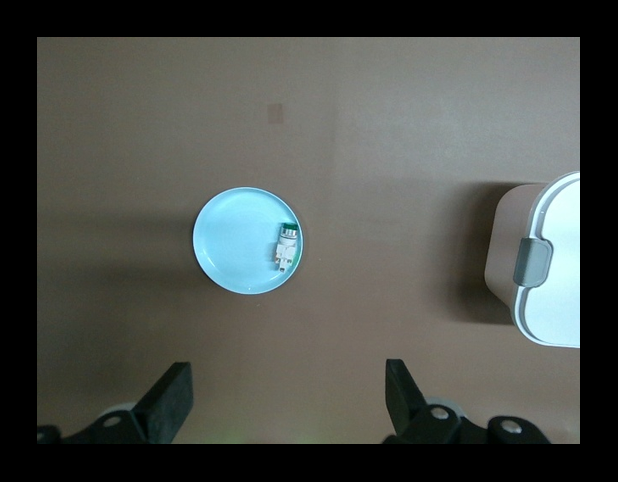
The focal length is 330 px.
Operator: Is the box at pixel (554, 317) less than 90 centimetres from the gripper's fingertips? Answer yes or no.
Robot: yes
